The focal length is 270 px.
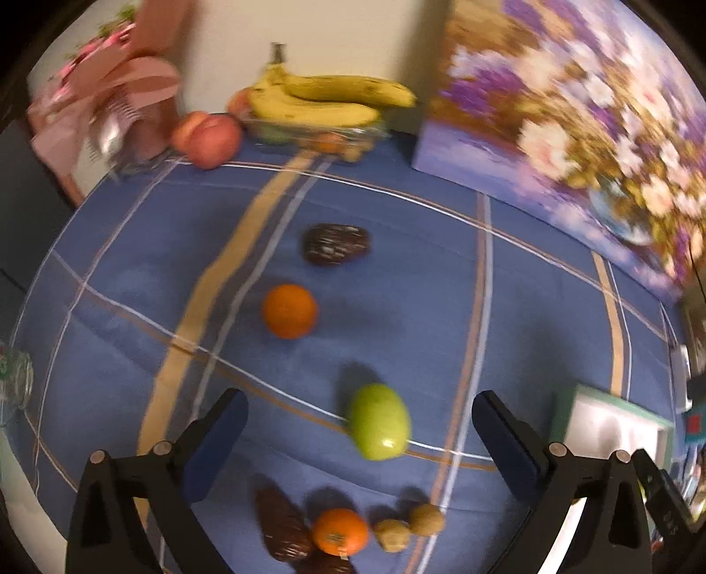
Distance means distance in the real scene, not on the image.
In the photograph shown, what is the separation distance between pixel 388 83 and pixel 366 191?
0.454 feet

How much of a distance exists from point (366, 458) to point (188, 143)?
38.6 cm

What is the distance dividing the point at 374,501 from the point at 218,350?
161 millimetres

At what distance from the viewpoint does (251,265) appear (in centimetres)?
22.2

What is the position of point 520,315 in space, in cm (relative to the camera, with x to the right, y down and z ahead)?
(15.2, 0.5, 21.9)

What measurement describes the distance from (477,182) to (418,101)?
14.6cm

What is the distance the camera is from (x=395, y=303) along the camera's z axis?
21.6cm

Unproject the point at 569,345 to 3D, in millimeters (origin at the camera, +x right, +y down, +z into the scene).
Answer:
(214, 36, 209)

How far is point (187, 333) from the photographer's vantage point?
19.2cm

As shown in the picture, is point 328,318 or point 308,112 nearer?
point 328,318

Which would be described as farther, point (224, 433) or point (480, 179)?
point (480, 179)

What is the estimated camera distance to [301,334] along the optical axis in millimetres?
188

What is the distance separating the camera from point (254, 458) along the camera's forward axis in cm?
16.0

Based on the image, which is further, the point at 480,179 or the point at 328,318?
the point at 480,179

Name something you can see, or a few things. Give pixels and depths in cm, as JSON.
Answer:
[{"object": "blue cloth", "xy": [419, 309], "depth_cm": 21.5}, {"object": "green fruit", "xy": [380, 422], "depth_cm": 15.0}]

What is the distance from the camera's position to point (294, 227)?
242 mm

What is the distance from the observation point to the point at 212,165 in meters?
0.27

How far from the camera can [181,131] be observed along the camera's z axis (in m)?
0.26
